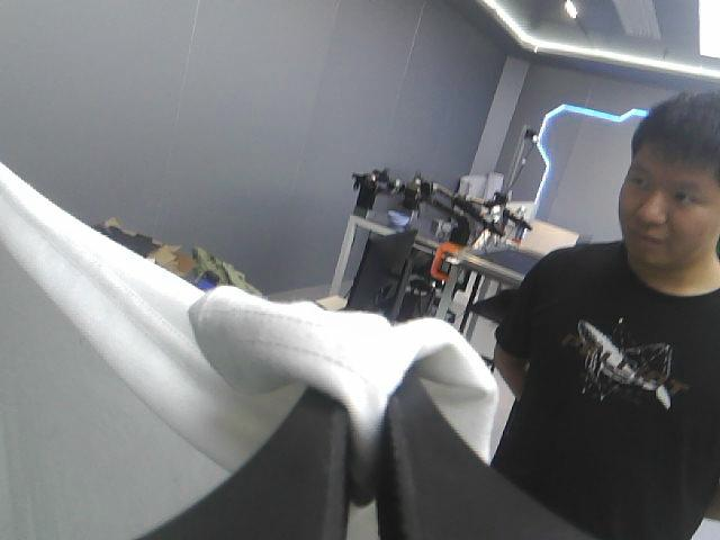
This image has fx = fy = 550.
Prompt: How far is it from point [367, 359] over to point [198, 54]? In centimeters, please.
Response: 313.9 cm

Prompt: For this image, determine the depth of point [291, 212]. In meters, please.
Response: 4.001 m

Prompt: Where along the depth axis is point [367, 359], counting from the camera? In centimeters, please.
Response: 9.9 cm

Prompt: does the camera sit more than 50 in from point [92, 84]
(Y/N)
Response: Y

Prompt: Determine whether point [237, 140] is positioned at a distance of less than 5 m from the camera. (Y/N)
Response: Y

